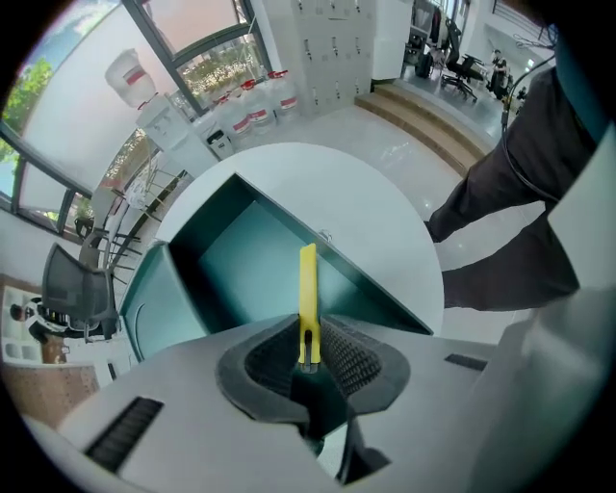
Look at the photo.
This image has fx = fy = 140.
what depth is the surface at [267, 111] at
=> 4.3 ft.
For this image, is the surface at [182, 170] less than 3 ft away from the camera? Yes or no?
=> No.
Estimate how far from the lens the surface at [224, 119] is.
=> 3.8 ft.
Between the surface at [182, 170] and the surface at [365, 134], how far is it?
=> 7.6 ft.
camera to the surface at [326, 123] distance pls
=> 4.6 ft.
